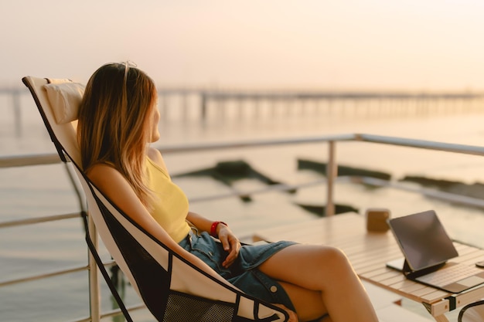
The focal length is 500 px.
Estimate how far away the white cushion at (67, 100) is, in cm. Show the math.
Edge pixels: (64, 81), (64, 124)
Physical span ≈ 13.5 cm
Span in pixels = 124 − 81 = 43 px
Distance from the camera = focal length × physical span ÷ span in pixels = 500 × 13.5 ÷ 43 = 157.0 cm
